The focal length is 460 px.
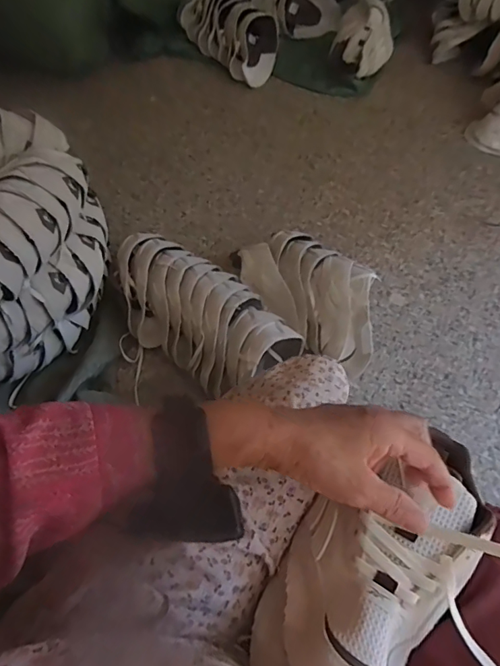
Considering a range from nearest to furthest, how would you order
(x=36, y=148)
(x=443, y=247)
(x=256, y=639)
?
(x=256, y=639) < (x=36, y=148) < (x=443, y=247)

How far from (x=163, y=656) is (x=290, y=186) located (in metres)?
1.106

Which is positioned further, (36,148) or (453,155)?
(453,155)

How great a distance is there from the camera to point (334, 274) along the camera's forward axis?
90.1cm

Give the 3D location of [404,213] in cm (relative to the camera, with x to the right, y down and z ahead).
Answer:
(37.3, -29.7, 118.1)

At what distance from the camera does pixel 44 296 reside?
0.759 meters

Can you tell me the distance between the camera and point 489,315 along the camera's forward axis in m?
1.035

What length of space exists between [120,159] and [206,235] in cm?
40.9

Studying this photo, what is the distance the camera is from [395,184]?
48.66 inches

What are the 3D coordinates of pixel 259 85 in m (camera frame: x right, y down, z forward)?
(0.025, -0.791, 1.458)

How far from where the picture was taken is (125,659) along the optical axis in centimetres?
29.1

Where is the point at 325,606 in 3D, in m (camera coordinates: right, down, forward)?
(0.053, 0.202, 0.361)

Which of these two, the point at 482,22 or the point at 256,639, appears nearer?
the point at 256,639

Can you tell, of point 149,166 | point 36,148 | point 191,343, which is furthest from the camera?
point 149,166

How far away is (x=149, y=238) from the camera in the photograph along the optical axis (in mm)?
974

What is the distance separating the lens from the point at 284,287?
0.931m

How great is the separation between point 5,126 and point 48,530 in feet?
2.386

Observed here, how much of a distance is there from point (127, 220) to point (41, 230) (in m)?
0.483

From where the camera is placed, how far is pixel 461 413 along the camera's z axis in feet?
3.017

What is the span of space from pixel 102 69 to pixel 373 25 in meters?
0.849

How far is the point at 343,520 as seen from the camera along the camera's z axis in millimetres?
386

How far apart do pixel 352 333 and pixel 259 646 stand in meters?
0.596

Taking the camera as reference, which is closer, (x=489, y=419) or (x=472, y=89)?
(x=489, y=419)
